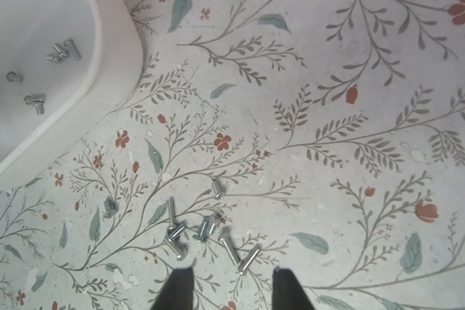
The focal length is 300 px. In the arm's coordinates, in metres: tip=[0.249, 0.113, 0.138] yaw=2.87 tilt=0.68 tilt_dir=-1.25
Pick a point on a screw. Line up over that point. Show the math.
Screw: pixel (254, 253)
Where the gripper would land: (309, 208)
Offset right in the picture ≈ -0.040 m
Offset up in the picture ≈ -0.033 m
Picture right, in the arm's axes = (cos(yaw), sin(yaw)) = (cos(2.87), sin(2.87)) = (-0.963, 0.268)
Picture up, in the arm's axes = (-sin(yaw), cos(yaw)) = (-0.268, -0.963)
Move = offset right × picture right + offset up × picture up = -0.040 × (-0.963, 0.268) + (-0.033) × (-0.268, -0.963) = (0.047, 0.021) m
Goal = tip + move = (0.249, 0.113) + (0.047, 0.021) = (0.296, 0.134) m
Length of the move = √(0.047² + 0.021²) = 0.051 m
Lined up before the move (within 0.02 m)? 0.051 ≥ 0.02, so no
